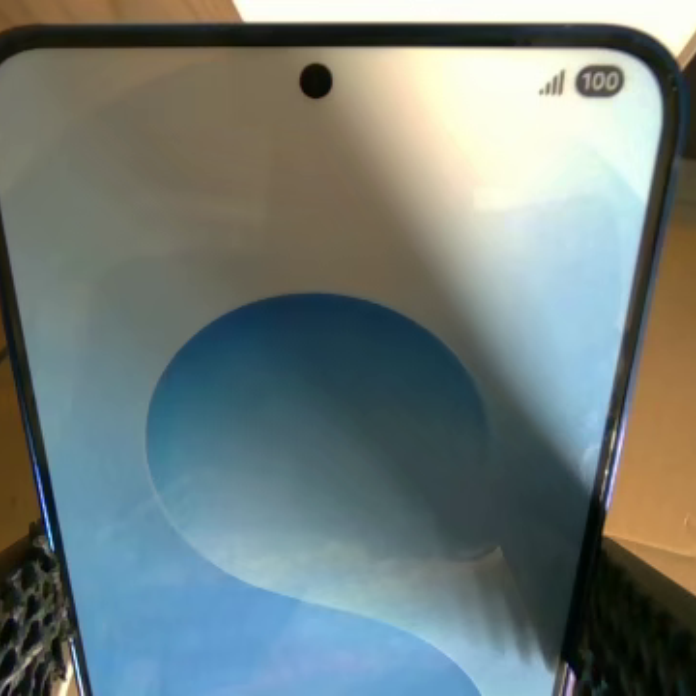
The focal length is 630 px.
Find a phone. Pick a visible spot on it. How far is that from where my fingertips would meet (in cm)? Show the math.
Where the fingertips would meet: at (317, 571), depth ≈ 9.5 cm
Phone: at (325, 215), depth ≈ 7.1 cm
Ahead = object depth - fingertip depth = 7.1 - 9.5 = -2.4 cm
Right of the fingertips ≈ 0.1 cm
Down from the fingertips ≈ -4.9 cm
Total distance = sqrt(ahead^2 + right^2 + down^2) = sqrt((-2.4)^2 + 0.1^2 + (-4.9)^2) = 5.5 cm
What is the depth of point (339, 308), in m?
0.076
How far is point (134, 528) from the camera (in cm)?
8.6
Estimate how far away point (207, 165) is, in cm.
7.0
